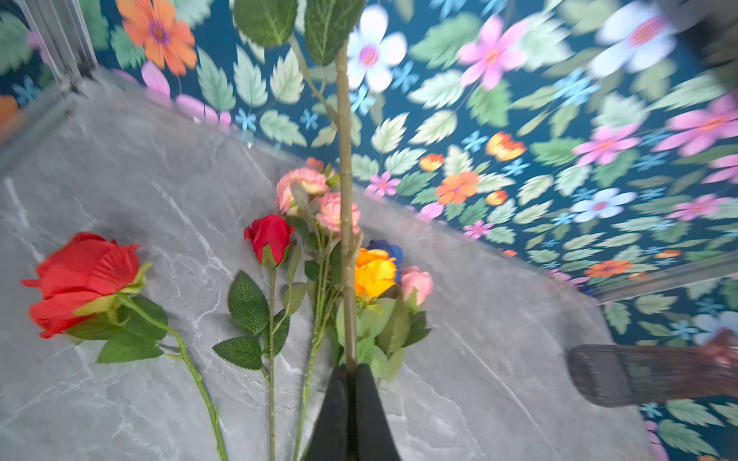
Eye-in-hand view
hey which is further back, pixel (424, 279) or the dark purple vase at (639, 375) The dark purple vase at (639, 375)
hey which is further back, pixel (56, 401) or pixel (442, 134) Pixel (442, 134)
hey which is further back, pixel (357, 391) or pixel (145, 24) Pixel (145, 24)
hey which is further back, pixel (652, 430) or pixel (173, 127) Pixel (652, 430)
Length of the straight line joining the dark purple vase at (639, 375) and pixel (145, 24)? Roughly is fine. Approximately 0.89 meters
